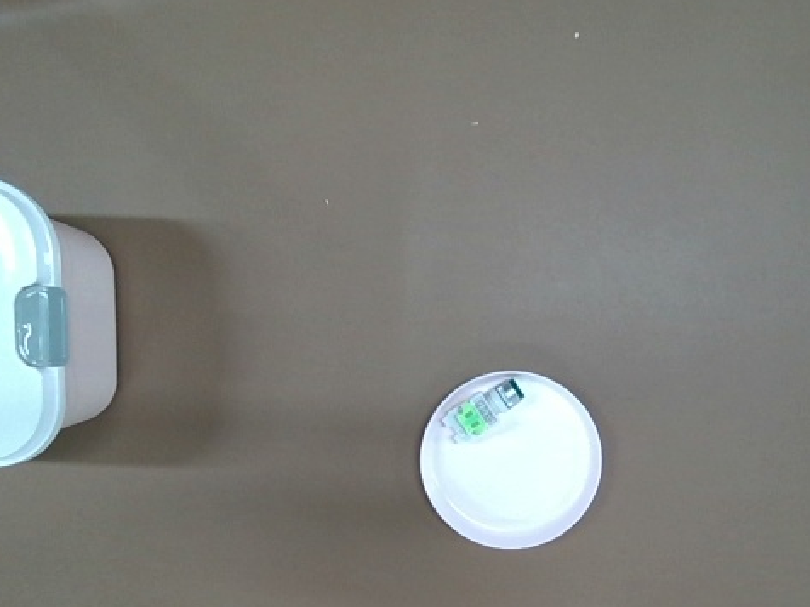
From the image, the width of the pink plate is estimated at 183 mm.
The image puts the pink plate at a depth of 684 mm.
